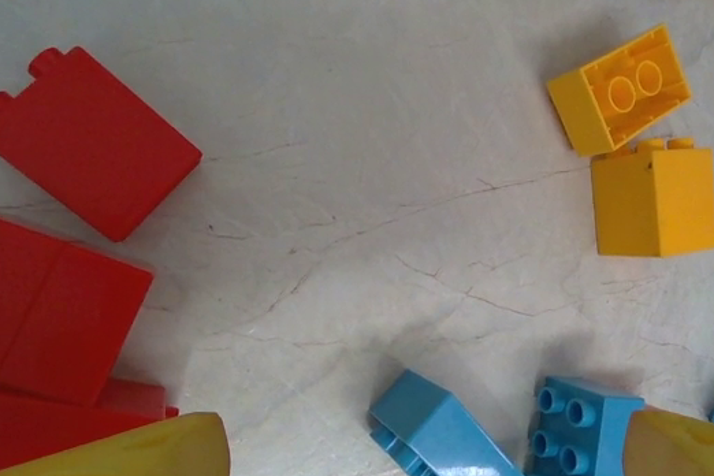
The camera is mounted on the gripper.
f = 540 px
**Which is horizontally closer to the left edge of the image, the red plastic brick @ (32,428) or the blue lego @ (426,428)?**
the red plastic brick

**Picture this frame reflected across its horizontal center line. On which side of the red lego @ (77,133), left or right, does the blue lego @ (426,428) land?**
right

